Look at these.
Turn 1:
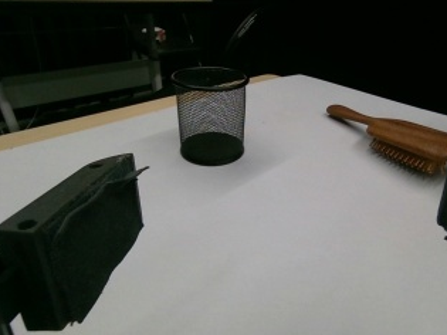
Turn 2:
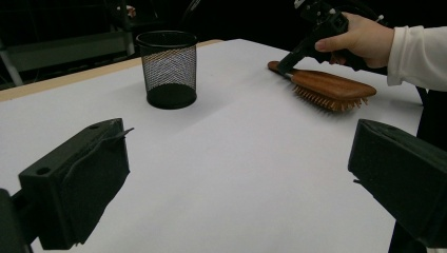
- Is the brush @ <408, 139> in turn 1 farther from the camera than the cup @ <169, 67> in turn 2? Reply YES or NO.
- YES
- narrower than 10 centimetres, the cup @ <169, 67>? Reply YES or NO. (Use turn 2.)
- YES
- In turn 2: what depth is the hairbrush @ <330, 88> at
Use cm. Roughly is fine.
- 37 centimetres
